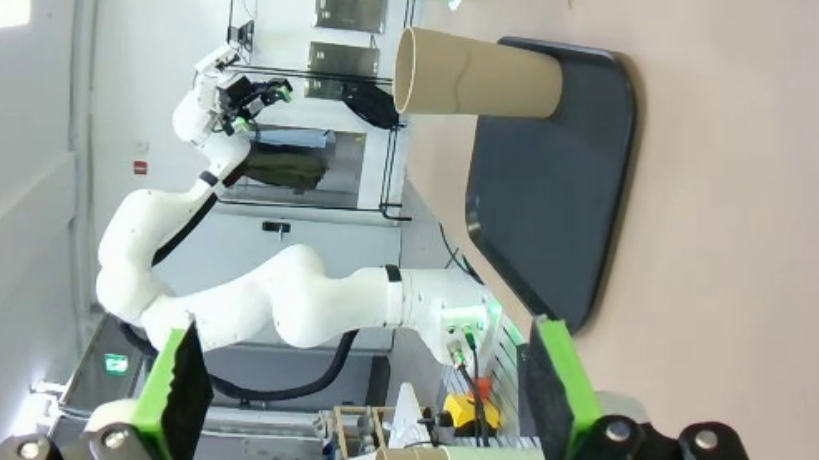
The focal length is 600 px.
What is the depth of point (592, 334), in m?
0.484
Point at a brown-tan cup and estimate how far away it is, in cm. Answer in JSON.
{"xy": [447, 73], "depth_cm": 54.6}
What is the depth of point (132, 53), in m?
4.165
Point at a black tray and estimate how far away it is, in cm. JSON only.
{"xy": [544, 195], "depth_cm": 60.1}
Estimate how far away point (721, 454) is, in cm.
9.0
